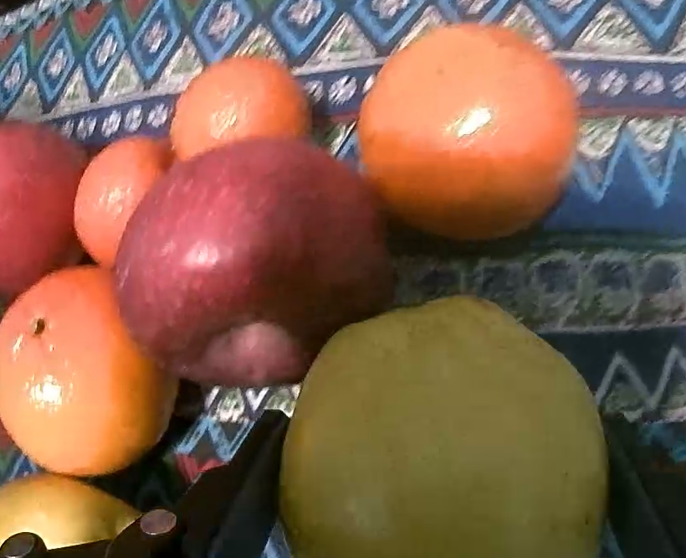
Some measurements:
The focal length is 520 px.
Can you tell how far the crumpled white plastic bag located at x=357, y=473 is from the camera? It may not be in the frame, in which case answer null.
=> null
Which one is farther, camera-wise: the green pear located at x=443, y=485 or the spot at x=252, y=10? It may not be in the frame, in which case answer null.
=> The spot at x=252, y=10.
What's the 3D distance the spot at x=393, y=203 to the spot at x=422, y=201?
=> 1.0 centimetres.
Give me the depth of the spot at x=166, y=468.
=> 16.8 centimetres.
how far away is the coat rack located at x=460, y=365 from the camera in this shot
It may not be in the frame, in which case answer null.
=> null
